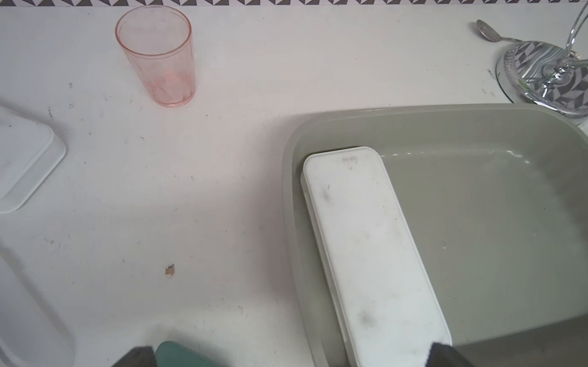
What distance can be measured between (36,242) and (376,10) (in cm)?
57.0

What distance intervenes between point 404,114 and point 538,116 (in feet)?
0.547

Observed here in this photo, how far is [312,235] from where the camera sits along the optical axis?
0.303 meters

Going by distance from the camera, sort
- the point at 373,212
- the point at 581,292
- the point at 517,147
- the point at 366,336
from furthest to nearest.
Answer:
the point at 517,147
the point at 581,292
the point at 373,212
the point at 366,336

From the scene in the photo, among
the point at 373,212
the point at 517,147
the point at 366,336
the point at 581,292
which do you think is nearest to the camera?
the point at 366,336

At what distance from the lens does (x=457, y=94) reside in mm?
445

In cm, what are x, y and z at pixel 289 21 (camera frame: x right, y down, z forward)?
(-0.9, -24.3, 45.6)

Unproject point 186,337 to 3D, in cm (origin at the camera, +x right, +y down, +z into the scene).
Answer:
(-9.5, 12.7, 24.5)

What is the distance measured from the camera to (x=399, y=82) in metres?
0.435

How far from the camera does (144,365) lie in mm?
81

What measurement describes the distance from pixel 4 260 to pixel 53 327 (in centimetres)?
7.9

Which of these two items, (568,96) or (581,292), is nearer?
(581,292)

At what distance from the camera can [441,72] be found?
1.517 ft

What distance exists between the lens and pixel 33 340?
0.218 metres

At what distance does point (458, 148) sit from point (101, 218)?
0.429 meters

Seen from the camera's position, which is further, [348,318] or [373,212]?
[373,212]

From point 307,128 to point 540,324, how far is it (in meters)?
0.294

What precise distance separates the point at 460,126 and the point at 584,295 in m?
0.207

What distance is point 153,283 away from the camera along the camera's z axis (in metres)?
0.256

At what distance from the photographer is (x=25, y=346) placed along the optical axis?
215mm

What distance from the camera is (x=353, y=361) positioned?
0.243 m

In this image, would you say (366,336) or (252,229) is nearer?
(366,336)

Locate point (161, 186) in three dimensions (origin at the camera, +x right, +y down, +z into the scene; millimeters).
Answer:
(-144, 3, 295)
